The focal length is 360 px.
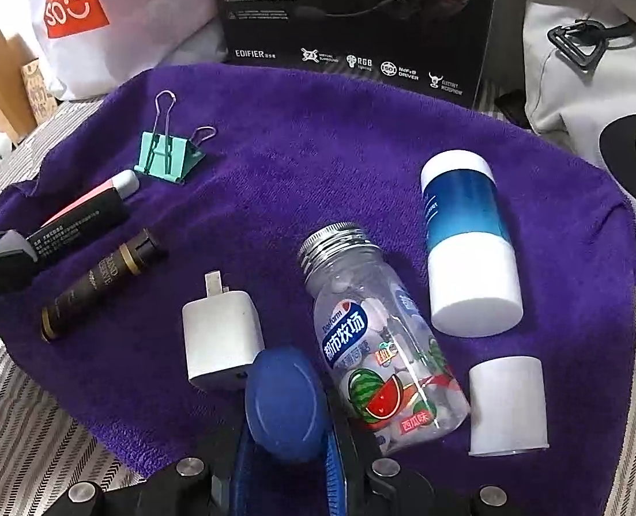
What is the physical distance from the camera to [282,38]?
0.812 ft

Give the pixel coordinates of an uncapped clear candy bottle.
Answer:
[379, 338]

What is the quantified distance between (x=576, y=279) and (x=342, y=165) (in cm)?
13.6

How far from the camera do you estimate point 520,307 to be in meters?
0.11

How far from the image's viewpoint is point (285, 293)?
0.15 metres

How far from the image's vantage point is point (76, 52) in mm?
227

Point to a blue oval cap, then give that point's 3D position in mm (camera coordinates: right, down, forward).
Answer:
(287, 404), at (-8, 40, 91)

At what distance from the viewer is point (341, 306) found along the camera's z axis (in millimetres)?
110

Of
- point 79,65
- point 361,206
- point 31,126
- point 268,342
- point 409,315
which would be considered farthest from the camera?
point 31,126

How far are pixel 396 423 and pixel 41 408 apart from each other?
0.553ft

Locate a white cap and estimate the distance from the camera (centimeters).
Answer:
[509,404], 9.4 centimeters

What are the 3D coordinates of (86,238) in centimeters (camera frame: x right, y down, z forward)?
(-13.1, -1.6, 17.3)

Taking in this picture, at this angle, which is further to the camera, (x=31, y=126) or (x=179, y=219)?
(x=31, y=126)

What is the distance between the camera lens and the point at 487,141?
0.17 meters

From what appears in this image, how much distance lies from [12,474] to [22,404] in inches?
1.58

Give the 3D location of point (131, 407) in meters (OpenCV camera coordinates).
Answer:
(-0.076, 0.059, 0.121)

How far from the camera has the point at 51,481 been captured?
106mm

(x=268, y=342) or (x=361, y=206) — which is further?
(x=361, y=206)

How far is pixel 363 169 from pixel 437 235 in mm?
72

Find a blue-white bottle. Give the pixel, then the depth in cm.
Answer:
(469, 240), 12.0 cm

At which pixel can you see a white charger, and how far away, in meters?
[221, 338], 0.111 meters

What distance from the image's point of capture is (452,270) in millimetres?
118
